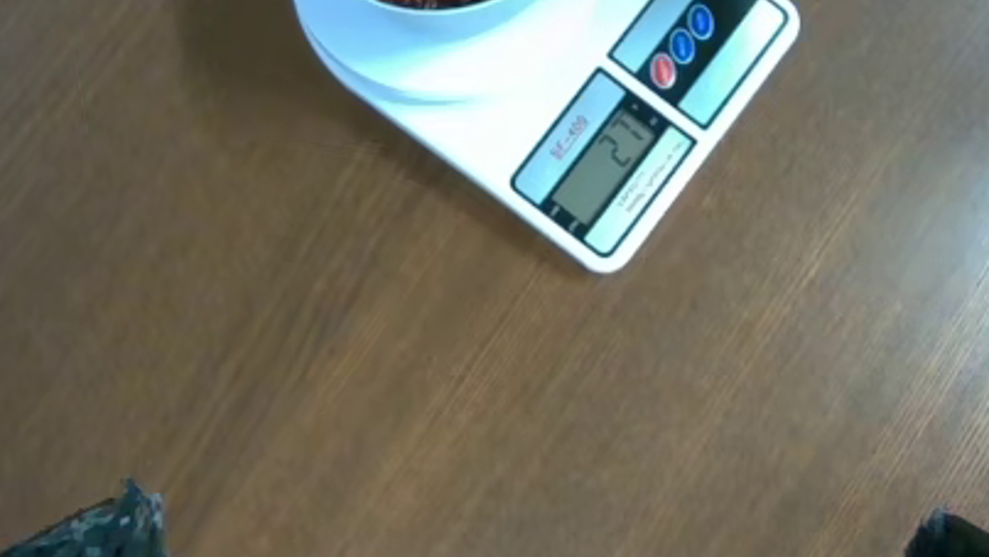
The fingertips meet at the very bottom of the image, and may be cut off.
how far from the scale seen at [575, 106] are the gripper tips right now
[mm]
281 mm.
